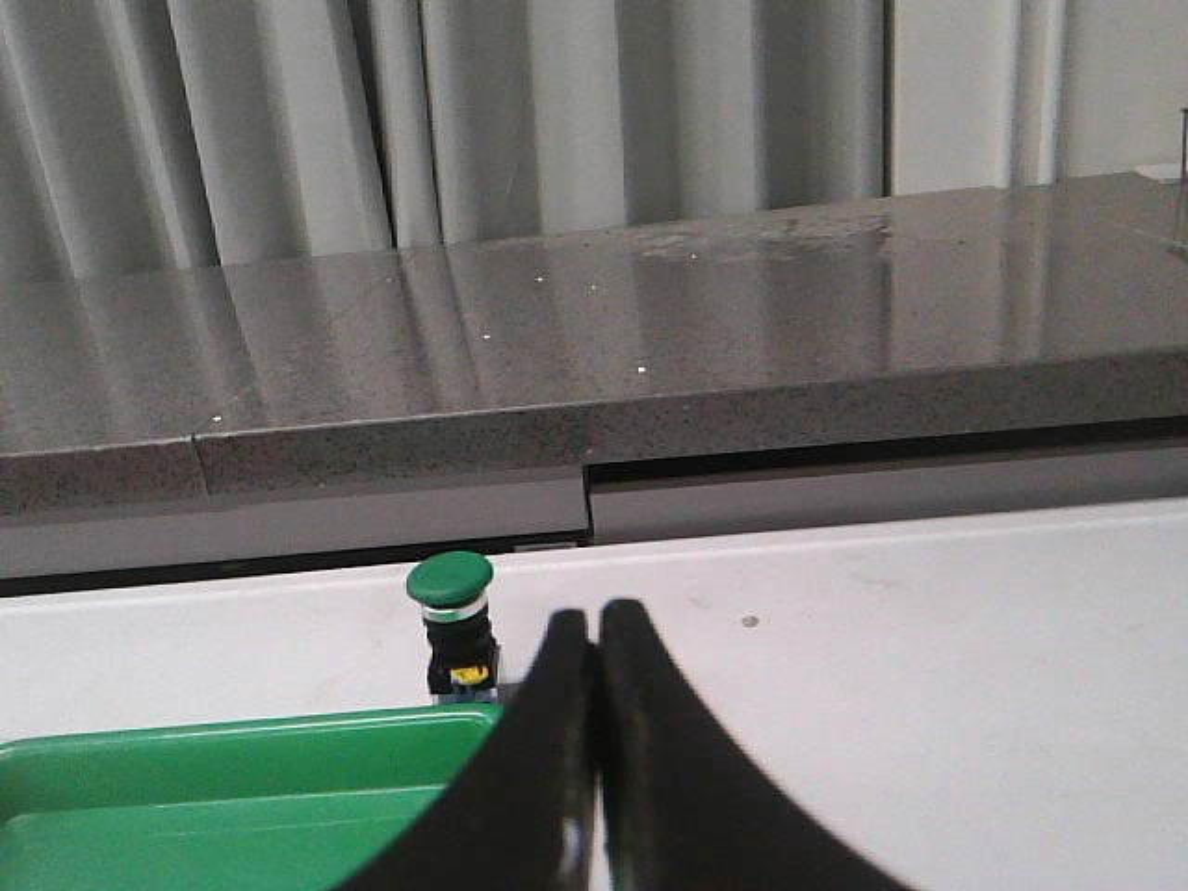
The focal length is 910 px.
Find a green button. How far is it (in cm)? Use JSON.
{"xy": [451, 576], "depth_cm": 40.2}
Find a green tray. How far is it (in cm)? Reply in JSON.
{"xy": [279, 806], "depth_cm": 38.8}
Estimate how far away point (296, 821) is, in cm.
37.9
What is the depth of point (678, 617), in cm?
48.6
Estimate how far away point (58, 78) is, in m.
1.09
